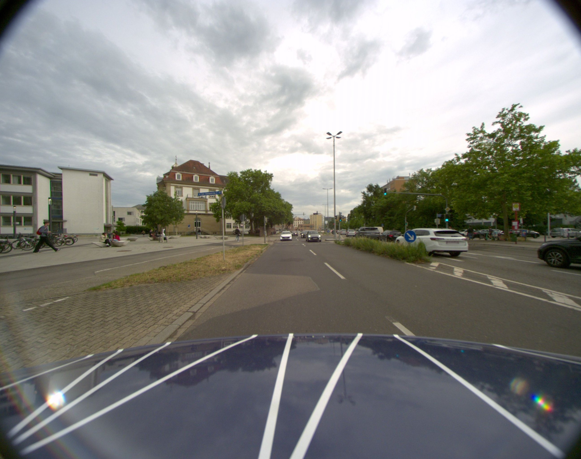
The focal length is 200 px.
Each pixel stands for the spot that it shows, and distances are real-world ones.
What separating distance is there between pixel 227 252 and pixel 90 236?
3745 centimetres

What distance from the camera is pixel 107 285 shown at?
5945 mm

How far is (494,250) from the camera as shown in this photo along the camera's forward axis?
14800mm

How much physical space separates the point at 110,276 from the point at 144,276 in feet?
5.55

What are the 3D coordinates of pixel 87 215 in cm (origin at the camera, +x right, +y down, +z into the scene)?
(-3815, -306, 3814)

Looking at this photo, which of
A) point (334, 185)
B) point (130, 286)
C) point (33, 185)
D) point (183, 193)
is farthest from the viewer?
point (183, 193)

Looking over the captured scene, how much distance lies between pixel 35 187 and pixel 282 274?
157 ft

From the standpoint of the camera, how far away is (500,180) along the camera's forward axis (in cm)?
1801

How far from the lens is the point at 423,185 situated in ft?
153

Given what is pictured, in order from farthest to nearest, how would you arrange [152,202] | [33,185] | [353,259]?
[33,185] → [152,202] → [353,259]

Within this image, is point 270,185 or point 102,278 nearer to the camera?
point 102,278

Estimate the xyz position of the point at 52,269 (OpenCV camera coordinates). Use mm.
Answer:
(-9323, 1477, 7965)

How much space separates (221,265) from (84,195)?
4611cm

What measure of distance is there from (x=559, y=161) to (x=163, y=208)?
1428 inches

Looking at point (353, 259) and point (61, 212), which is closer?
point (353, 259)

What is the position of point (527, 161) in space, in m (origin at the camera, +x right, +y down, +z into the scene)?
(23.33, -6.98, 20.18)

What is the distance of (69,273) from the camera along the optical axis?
7320mm

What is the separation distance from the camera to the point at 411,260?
339 inches

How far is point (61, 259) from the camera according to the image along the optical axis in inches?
396

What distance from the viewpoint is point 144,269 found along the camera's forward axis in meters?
8.43

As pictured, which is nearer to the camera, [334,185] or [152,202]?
[152,202]

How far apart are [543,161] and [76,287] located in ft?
101

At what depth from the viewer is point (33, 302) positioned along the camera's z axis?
4.52 metres
